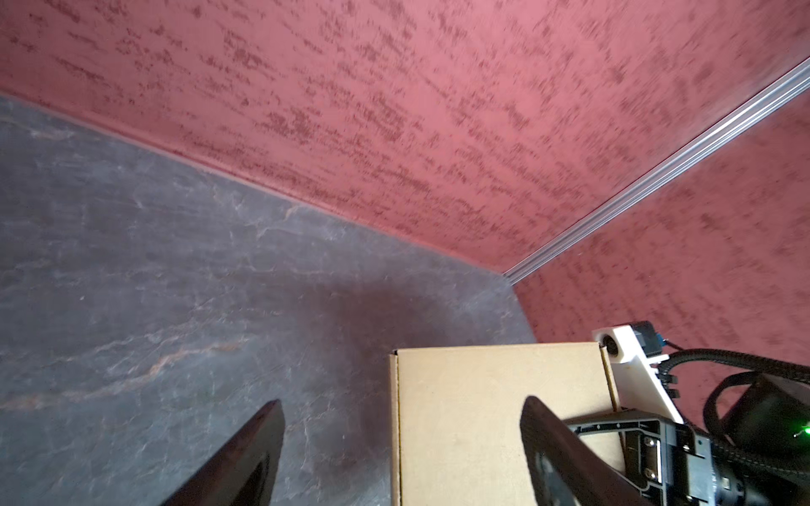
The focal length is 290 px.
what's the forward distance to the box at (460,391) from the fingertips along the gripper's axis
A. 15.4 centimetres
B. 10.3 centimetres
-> B
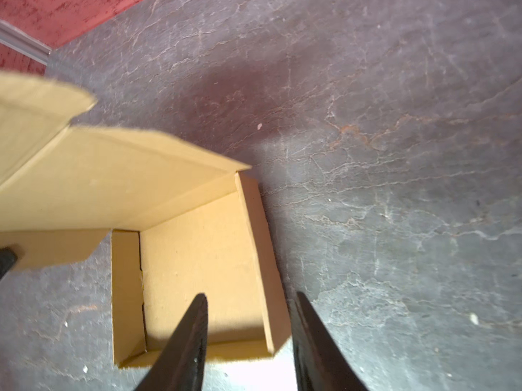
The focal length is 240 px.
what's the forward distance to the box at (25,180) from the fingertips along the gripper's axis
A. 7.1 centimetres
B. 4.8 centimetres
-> A
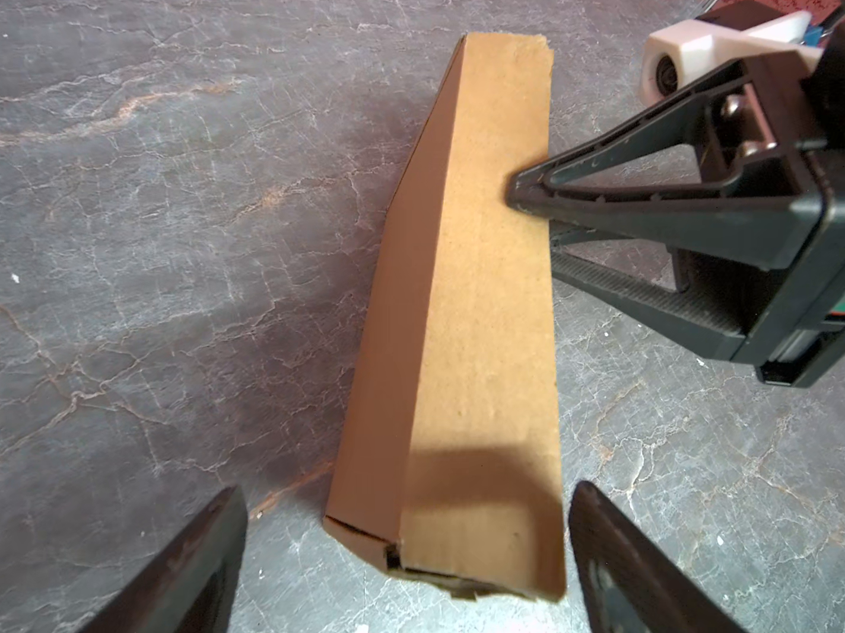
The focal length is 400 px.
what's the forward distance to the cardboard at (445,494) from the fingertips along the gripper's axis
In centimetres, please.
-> 1.0 centimetres
